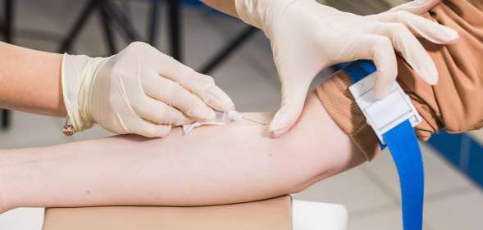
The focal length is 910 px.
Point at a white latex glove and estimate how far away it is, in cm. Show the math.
Location: (138, 92)
Endpoints: (62, 86), (230, 99)
Size in the image = sqrt((230 - 62)^2 + (99 - 86)^2) = 169 px
Real size ≈ 16.5 cm
Depth = focal length * real size / size in the image = 910 * 16.5 / 169 = 88.8 cm
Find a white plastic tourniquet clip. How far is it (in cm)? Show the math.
Location: (384, 106)
Endpoints: (349, 87), (416, 124)
Size in the image = sqrt((416 - 349)^2 + (124 - 87)^2) = 77 px
Real size ≈ 7.0 cm
Depth = focal length * real size / size in the image = 910 * 7.0 / 77 = 82.7 cm
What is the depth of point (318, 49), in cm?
88.5
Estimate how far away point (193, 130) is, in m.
0.90
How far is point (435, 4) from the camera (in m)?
0.87
